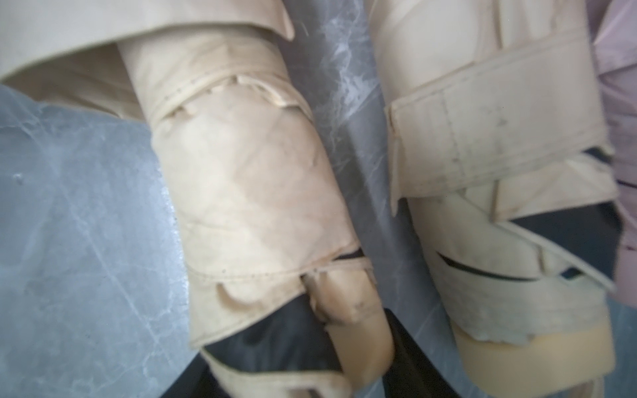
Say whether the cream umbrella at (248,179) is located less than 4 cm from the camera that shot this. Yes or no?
No
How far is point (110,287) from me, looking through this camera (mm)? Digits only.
95
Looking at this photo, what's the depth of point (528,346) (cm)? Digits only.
7.8
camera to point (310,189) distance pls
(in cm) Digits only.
6.0
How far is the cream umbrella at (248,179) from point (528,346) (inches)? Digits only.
4.3
